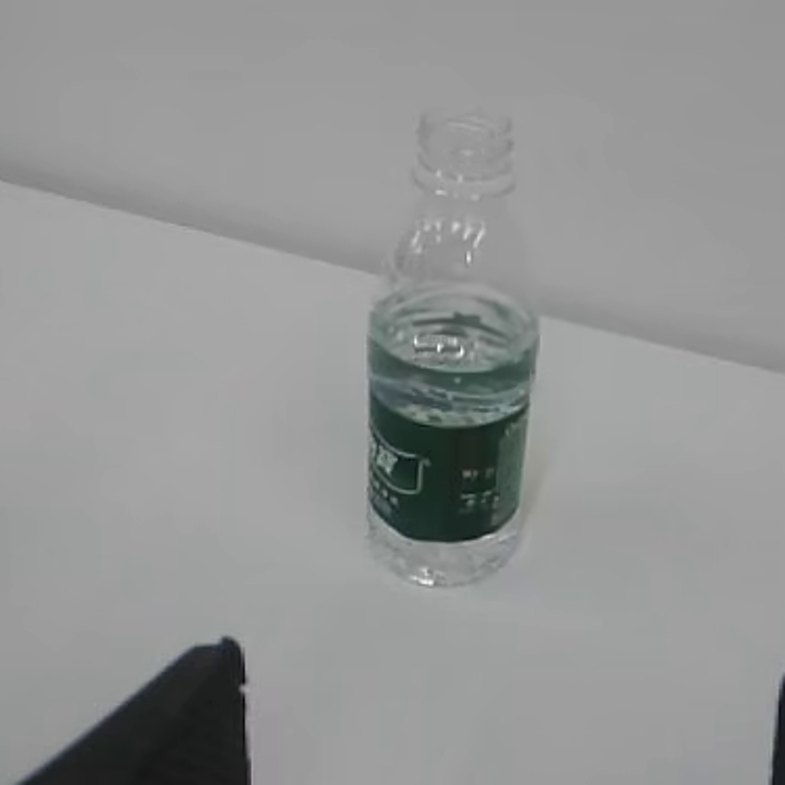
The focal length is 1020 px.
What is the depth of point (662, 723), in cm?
35.4
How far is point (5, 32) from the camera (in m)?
0.599
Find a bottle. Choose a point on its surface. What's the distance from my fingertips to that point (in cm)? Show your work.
Where the fingertips would meet: at (507, 679), depth ≈ 12.1 cm
Bottle: at (455, 329), depth ≈ 33.7 cm
Ahead = object depth − fingertip depth = 33.7 − 12.1 = 21.6 cm
Right of the fingertips ≈ -1.9 cm
Down from the fingertips ≈ -7.0 cm
Straight-line distance = √(ahead² + right² + down²) = √(21.6² + (-1.9)² + (-7.0)²) = 22.8 cm
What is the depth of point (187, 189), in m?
0.625
